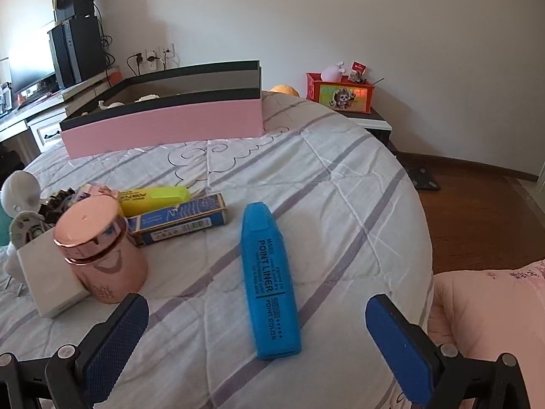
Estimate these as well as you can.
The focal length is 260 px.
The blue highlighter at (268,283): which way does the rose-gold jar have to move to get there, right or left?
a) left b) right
b)
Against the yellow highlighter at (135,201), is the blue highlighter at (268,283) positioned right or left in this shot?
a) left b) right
b)
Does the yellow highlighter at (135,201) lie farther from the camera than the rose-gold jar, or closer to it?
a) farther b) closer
a)
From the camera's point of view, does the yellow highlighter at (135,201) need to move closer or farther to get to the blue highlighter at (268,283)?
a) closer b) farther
a)
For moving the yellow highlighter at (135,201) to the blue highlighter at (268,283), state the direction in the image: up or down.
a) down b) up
a)
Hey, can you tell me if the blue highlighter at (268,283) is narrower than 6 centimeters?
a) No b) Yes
b)
